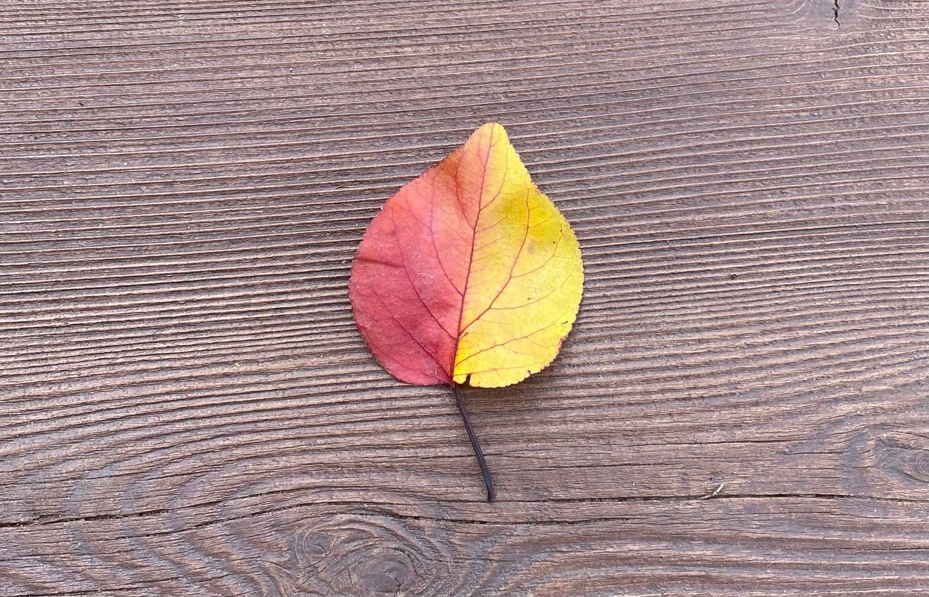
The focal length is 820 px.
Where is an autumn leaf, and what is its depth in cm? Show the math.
Position in the image: (468, 274)
Edges: (490, 496), (501, 126)
Apparent size = √((501 − 490)² + (496 − 126)²) = 370 px
Real size ≈ 8.4 cm
Depth = focal length × real size ÷ apparent size = 820 × 8.4 ÷ 370 = 18.6 cm
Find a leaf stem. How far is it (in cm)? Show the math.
Position in the image: (474, 444)
Edges: (452, 381), (492, 502)
Apparent size = √((492 − 452)² + (502 − 381)²) = 127 px
Real size ≈ 2.9 cm
Depth = focal length × real size ÷ apparent size = 820 × 2.9 ÷ 127 = 18.7 cm
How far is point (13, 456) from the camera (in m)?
0.189
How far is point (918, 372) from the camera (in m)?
0.198
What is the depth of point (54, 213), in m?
0.196
